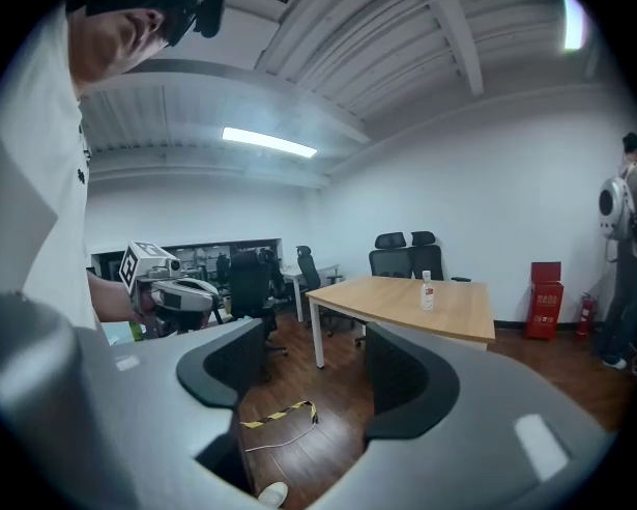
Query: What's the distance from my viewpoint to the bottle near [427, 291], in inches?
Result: Around 22.1 in
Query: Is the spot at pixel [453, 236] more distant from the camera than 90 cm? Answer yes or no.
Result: Yes
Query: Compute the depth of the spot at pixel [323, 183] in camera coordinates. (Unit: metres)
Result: Around 2.452 m
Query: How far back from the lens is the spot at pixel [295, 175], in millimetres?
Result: Around 2127 mm
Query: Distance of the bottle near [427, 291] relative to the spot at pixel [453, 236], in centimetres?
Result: Around 124.7 cm
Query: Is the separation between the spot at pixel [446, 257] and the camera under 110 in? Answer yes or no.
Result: Yes
